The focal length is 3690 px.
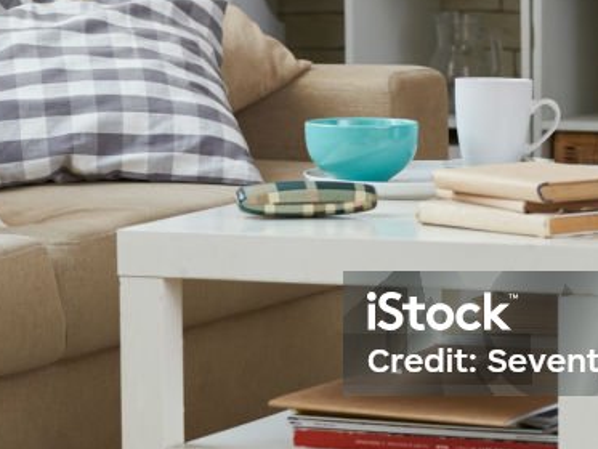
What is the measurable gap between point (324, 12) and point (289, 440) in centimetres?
445

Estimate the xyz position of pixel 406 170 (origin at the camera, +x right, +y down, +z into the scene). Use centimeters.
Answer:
(13, -6, 443)

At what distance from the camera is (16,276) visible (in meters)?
4.26

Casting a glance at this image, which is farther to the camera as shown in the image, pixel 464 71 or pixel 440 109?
pixel 464 71

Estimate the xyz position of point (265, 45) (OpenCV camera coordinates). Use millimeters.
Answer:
(-54, -285, 5881)

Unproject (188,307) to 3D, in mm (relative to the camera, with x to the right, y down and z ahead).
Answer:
(-141, 106, 4715)

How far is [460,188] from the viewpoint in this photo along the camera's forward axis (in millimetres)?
3755

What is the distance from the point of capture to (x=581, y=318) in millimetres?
3589

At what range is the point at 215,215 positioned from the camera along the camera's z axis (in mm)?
3930

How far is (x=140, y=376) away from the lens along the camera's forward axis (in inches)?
151

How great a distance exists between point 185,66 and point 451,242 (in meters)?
2.00

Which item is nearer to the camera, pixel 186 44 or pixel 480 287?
pixel 480 287

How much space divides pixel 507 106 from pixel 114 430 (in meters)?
0.76

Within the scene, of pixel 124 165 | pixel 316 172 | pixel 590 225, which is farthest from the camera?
pixel 124 165

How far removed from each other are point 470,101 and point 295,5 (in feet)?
13.6

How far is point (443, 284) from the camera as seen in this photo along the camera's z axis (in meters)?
3.66

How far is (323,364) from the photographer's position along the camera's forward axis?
5407 millimetres

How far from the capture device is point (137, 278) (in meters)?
3.81

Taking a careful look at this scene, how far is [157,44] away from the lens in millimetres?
5553

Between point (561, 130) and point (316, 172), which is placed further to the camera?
point (561, 130)

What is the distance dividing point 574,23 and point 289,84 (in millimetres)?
1710

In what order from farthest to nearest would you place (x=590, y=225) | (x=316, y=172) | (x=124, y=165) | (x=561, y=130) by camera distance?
1. (x=561, y=130)
2. (x=124, y=165)
3. (x=316, y=172)
4. (x=590, y=225)

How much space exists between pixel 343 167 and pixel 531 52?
10.5 feet
